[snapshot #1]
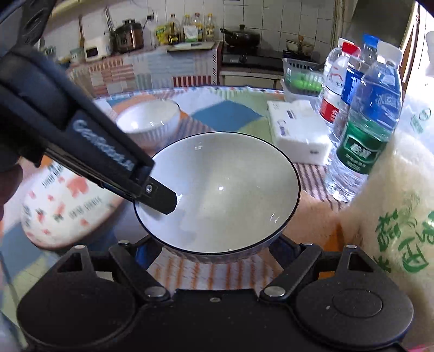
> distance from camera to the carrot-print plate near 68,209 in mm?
231 millimetres
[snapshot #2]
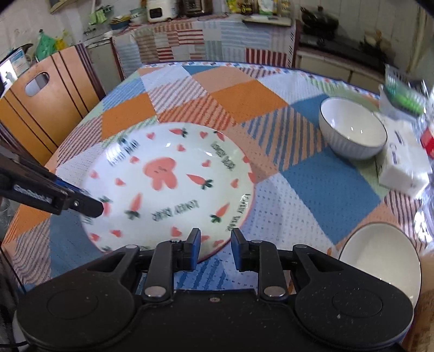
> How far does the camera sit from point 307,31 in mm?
875 millimetres
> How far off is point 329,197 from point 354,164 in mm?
87 millimetres
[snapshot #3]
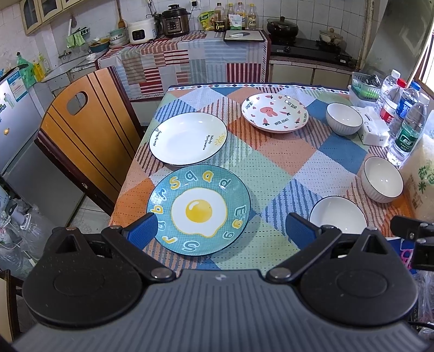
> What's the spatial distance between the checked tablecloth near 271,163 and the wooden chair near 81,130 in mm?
561 millimetres
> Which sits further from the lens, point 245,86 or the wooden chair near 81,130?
point 245,86
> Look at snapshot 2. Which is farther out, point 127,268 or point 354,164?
point 354,164
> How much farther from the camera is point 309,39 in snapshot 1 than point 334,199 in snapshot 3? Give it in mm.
823 millimetres
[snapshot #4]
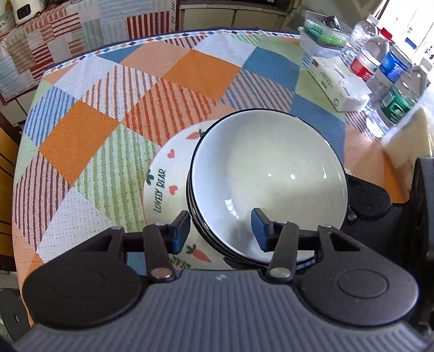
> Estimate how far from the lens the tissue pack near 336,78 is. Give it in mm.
341 millimetres
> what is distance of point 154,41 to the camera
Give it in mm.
403 millimetres
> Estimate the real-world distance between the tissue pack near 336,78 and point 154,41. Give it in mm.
422 millimetres
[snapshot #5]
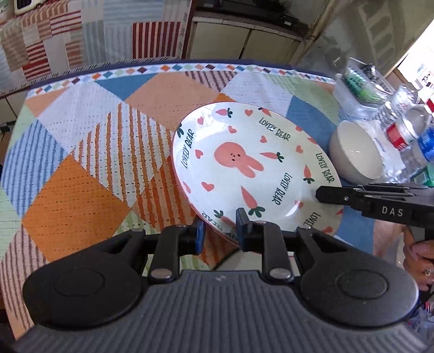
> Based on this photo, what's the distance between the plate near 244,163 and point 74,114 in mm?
272 millimetres
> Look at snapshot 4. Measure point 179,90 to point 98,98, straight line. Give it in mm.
152 millimetres
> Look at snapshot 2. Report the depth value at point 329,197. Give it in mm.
237 millimetres
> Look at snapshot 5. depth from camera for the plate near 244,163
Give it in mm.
217 millimetres
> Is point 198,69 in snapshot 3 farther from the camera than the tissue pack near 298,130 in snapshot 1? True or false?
true
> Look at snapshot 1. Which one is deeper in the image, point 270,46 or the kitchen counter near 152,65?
point 270,46
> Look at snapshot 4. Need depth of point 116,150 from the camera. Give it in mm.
268 millimetres
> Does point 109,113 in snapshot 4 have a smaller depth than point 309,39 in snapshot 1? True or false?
true
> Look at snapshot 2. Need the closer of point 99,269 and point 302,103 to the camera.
point 99,269
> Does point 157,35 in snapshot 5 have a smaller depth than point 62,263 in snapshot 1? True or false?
false
